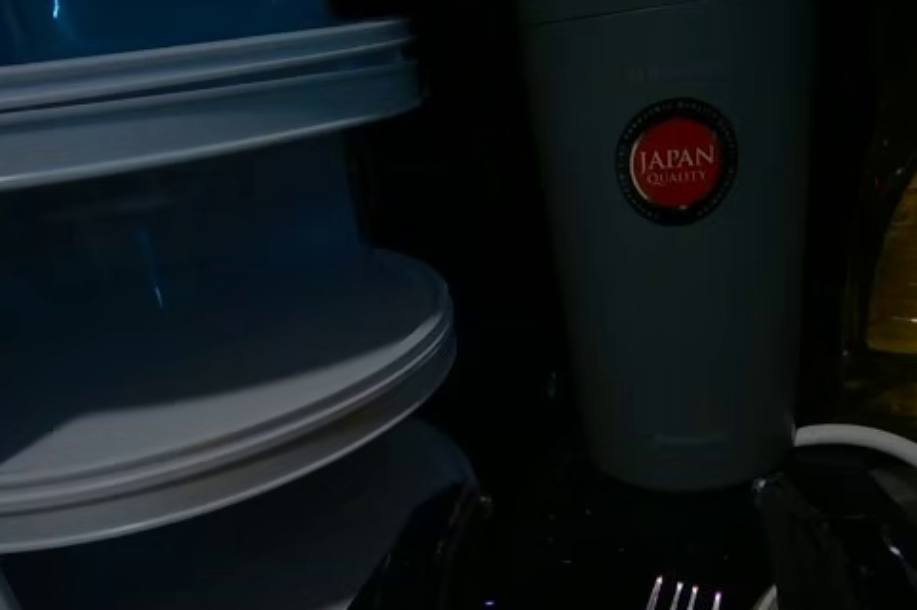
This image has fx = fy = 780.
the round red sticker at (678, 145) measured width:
1.7 inches
